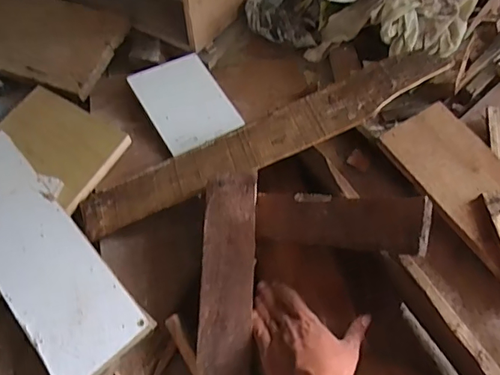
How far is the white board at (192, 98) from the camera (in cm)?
79.9
